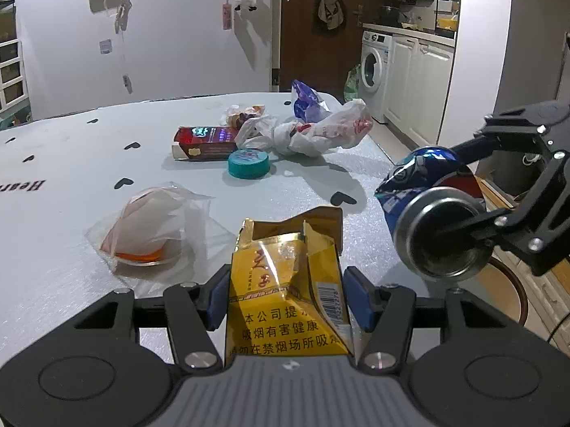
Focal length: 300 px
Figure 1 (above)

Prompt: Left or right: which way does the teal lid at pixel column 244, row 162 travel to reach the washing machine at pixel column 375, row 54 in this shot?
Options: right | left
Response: right

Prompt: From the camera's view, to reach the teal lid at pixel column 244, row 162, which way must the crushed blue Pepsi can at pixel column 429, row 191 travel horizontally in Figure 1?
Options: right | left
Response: left

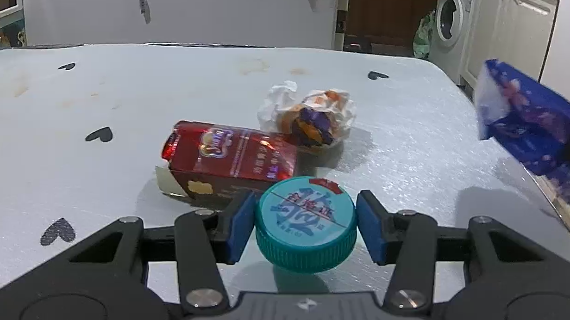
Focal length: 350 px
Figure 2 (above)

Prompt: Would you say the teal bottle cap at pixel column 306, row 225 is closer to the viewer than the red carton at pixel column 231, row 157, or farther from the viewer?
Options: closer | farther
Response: closer

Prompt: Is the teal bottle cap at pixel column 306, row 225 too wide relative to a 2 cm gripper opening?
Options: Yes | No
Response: Yes

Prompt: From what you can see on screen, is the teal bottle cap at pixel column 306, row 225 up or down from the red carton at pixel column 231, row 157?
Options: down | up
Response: down

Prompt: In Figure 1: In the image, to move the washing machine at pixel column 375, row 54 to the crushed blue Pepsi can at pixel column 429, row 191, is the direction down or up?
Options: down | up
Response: down

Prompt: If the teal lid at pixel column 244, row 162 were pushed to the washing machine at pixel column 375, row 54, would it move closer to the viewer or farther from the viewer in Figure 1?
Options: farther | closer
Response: farther

